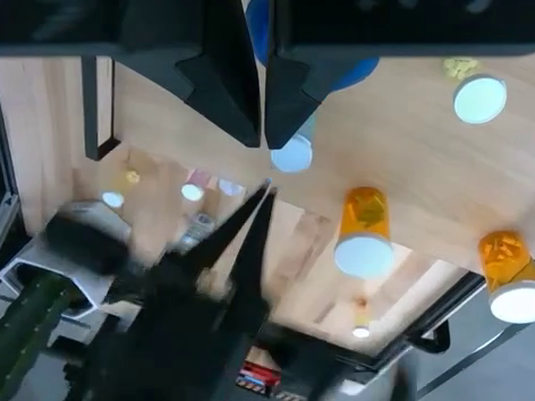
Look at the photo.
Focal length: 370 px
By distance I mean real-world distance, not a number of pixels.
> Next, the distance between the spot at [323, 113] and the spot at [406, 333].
52.5 cm
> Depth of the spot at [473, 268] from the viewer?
34.3 cm
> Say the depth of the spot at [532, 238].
30.5 cm
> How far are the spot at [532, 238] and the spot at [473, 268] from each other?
6.0 cm
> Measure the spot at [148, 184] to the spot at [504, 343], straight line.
218.8 cm
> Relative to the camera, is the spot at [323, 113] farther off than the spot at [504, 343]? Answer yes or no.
no
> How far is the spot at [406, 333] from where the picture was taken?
64.8 cm
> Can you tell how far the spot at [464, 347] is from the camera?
202.2 cm
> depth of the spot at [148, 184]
56.8 cm
